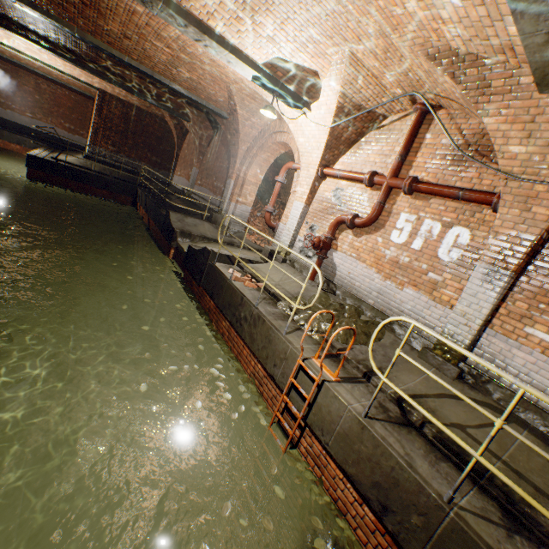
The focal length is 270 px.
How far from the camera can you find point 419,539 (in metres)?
2.61

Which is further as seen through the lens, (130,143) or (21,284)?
(130,143)

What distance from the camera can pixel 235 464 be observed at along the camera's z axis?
5.13 meters

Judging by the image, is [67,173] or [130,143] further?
[130,143]

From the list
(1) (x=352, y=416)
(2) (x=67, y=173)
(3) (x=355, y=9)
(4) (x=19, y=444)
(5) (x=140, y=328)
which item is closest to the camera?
(1) (x=352, y=416)

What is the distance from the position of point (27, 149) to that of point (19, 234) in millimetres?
10641

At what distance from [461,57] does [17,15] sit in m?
13.7

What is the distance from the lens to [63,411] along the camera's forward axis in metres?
7.48

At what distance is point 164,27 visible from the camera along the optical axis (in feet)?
20.6

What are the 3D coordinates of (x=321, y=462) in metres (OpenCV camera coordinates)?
(0.62, 2.51, 3.66)

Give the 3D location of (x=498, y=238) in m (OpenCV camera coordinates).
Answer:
(3.39, -0.55, 4.14)

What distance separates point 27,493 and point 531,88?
35.8 feet

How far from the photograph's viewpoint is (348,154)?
7.01 metres

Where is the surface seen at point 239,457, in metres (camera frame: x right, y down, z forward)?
(-0.64, 3.38, 5.06)

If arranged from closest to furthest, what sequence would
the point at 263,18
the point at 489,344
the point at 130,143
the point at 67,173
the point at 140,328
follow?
the point at 489,344 → the point at 263,18 → the point at 140,328 → the point at 67,173 → the point at 130,143

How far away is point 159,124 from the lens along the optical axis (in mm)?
17719

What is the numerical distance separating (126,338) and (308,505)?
9165mm

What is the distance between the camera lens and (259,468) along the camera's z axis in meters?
4.60

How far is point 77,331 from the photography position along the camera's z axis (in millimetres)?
10453

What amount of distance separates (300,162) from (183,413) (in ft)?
25.6

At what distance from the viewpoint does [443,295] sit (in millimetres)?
4832

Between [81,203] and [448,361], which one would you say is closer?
[448,361]

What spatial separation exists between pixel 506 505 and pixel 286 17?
697cm
